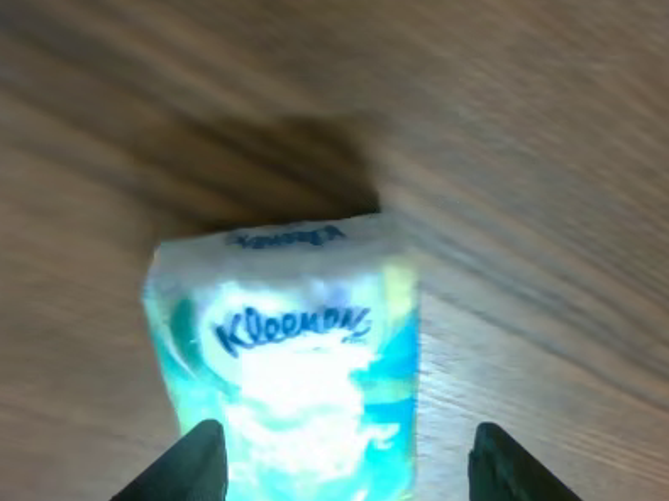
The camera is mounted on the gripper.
Question: Give the pixel coordinates of a tissue pack.
Answer: (283, 381)

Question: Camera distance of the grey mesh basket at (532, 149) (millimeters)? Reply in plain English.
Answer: I can't tell, because I don't see any grey mesh basket.

Question: For this image, determine the depth of the spot at (568, 298). Give it in millimeters. Reply in plain English.
Answer: It's roughly 151 millimeters from the lens.

